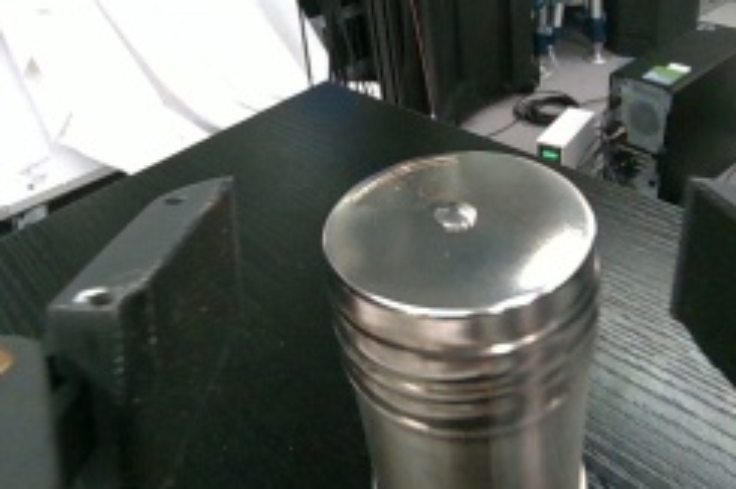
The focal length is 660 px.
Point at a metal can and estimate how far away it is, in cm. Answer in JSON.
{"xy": [460, 345], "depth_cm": 8.7}
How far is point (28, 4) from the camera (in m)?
1.500
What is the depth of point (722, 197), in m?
0.090
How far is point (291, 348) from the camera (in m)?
0.190
